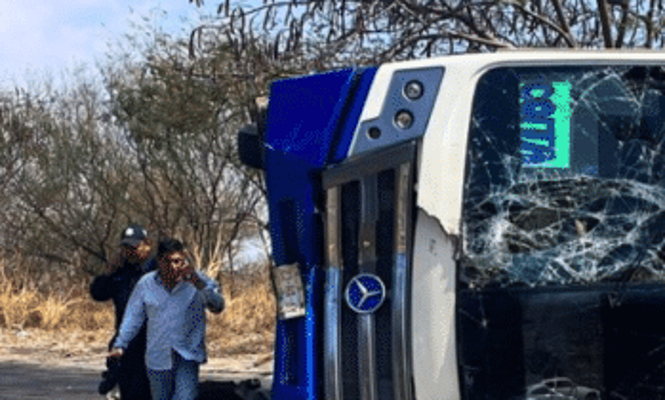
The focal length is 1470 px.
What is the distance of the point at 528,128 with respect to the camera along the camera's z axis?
24.2 ft

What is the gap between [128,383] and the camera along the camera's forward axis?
992cm

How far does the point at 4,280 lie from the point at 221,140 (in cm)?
509

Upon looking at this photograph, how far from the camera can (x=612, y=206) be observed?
7265 millimetres

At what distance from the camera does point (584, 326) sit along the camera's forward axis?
23.6 feet

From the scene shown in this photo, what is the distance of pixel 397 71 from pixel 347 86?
314 mm

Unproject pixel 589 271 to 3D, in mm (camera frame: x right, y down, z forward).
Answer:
(1272, 351, 7218)

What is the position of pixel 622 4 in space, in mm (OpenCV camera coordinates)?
(3717, -2515, 18853)

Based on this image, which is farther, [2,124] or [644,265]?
[2,124]

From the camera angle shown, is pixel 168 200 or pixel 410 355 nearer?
pixel 410 355

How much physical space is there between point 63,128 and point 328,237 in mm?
23626

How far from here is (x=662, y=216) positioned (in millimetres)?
7243

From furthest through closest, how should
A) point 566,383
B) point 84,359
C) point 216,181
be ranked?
point 216,181 > point 84,359 > point 566,383

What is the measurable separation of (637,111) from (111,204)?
2290cm

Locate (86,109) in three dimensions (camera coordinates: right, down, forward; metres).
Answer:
(-5.06, -1.85, 31.26)

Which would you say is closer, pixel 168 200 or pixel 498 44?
pixel 498 44

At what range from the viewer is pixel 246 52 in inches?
779

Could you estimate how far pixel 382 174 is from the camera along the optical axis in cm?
748

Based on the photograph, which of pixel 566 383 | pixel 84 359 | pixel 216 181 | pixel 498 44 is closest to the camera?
pixel 566 383

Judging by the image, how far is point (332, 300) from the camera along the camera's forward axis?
7.65 meters

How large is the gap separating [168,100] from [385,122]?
18942 mm

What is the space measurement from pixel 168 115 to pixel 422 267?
19.5 metres

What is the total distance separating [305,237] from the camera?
7.83m
